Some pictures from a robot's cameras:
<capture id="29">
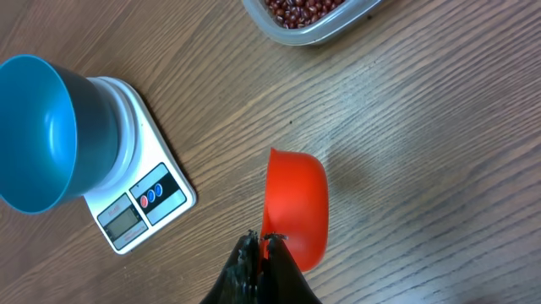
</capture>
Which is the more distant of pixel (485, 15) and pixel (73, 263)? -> pixel (73, 263)
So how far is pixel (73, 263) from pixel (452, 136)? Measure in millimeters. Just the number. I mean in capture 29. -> 533
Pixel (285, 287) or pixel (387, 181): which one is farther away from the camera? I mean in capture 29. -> pixel (387, 181)
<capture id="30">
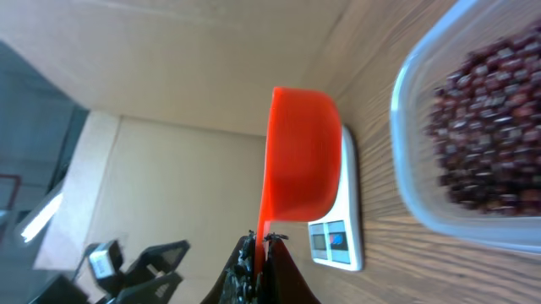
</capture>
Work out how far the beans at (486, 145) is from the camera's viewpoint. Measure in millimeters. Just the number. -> 162
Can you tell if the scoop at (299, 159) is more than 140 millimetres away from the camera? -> no
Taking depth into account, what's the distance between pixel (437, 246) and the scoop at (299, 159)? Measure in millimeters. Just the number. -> 202
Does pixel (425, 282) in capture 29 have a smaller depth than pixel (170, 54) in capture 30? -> yes
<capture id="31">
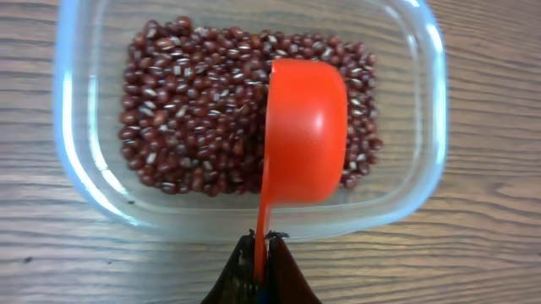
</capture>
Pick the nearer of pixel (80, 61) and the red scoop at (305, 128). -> red scoop at (305, 128)
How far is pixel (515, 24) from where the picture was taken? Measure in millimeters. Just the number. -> 251
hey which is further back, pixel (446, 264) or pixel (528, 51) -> pixel (528, 51)
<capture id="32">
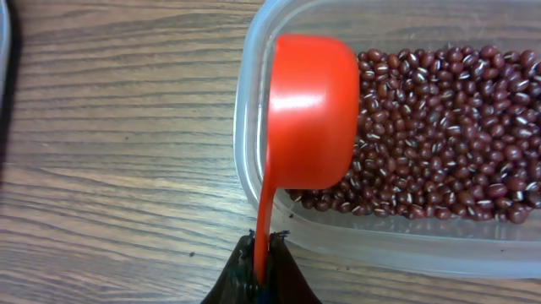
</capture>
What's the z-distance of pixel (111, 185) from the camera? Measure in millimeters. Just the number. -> 186
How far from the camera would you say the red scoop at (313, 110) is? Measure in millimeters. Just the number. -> 88
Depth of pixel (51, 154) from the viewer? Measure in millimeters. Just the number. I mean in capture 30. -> 2949
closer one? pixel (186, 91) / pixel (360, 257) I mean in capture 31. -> pixel (186, 91)
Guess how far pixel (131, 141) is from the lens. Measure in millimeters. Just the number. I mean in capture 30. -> 1146
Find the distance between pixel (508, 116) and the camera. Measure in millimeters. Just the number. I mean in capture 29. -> 219
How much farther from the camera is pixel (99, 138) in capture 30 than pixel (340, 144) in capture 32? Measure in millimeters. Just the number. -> 1026
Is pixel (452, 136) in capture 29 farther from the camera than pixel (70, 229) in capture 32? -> yes
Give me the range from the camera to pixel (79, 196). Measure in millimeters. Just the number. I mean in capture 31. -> 150
